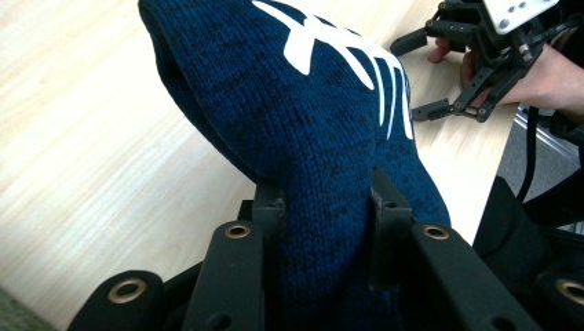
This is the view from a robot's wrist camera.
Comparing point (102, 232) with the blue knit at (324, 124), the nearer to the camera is the blue knit at (324, 124).
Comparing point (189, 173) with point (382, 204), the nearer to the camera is point (382, 204).
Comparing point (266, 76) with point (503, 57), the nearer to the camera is point (266, 76).
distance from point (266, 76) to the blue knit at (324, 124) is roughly 23 mm
